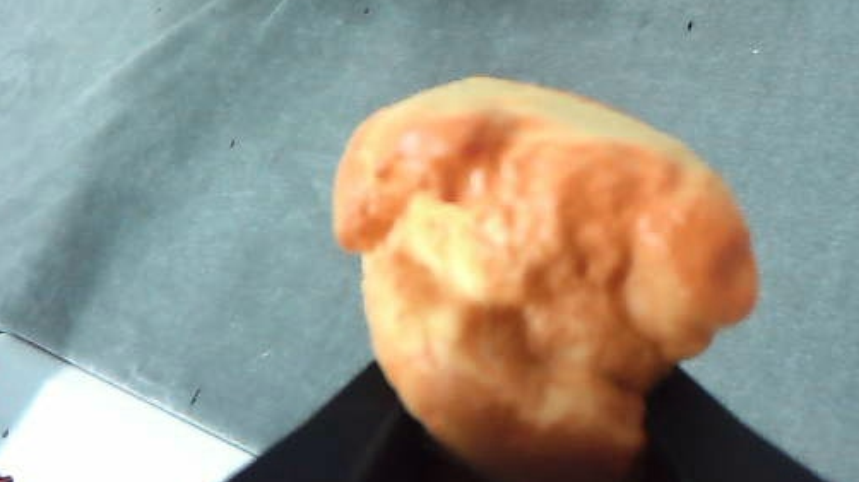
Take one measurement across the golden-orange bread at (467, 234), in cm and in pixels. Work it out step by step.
True size ~ 4.4 cm
Opposite edges: (345, 152), (667, 369)
Size in the image = sqrt((667 - 345)**2 + (369 - 152)**2) = 388 px
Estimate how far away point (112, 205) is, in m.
0.533
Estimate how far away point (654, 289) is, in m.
0.080
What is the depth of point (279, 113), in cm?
49.0
